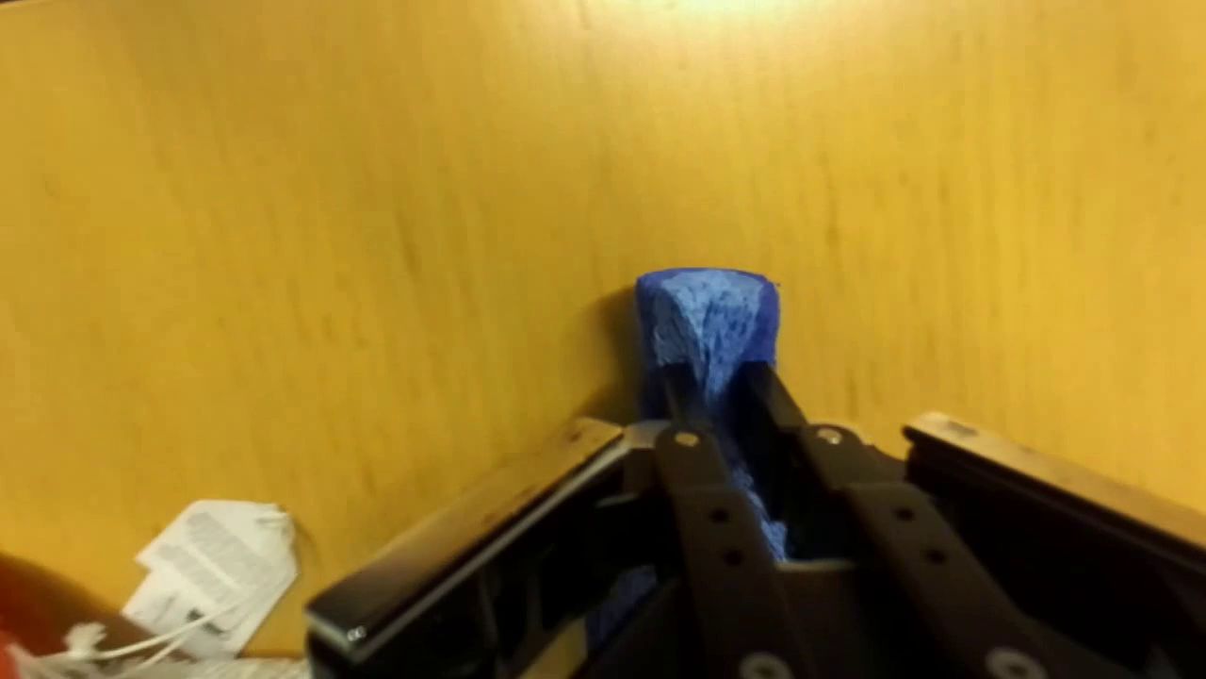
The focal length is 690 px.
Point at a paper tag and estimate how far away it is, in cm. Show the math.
Position in the image: (220, 562)
Edges: (168, 631), (263, 504)
Apparent span = √((263 − 168)² + (631 − 504)²) = 159 px
Actual span ≈ 4.4 cm
Distance from the camera = focal length × actual span / apparent span = 690 × 4.4 / 159 = 19.1 cm
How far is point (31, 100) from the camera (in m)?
0.17
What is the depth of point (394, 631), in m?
0.08
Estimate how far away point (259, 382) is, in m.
0.18
